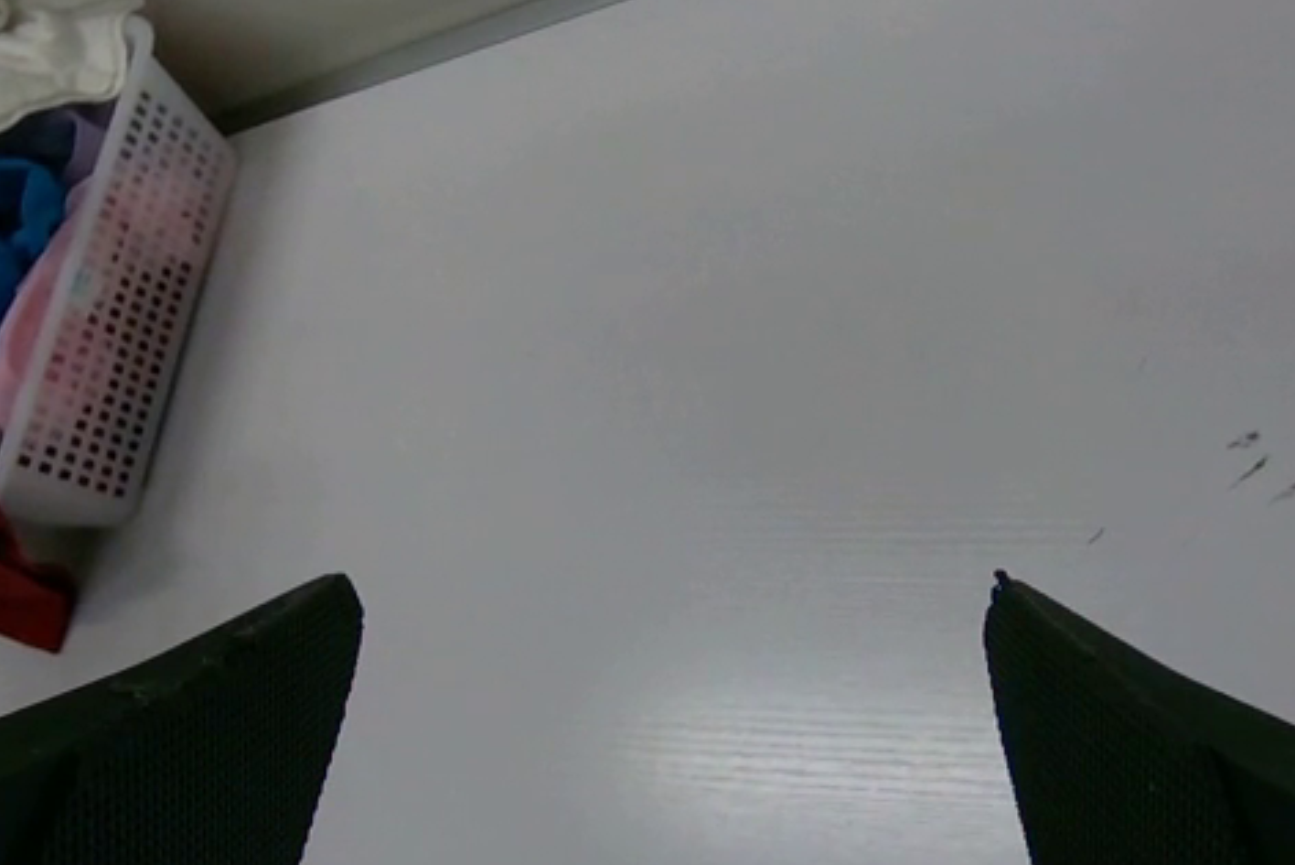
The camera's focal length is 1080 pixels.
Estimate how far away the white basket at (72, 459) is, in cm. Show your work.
Actual size ≈ 28.8 cm
Edge pixels: (53, 526), (184, 95)
Size in pixels = √((184 - 53)² + (526 - 95)²) = 450 px
Depth = focal length · actual size / size in pixels = 1080 · 28.8 / 450 = 69.1 cm
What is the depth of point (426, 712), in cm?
52.0
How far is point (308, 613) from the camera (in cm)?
13.3
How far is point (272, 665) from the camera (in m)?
0.122
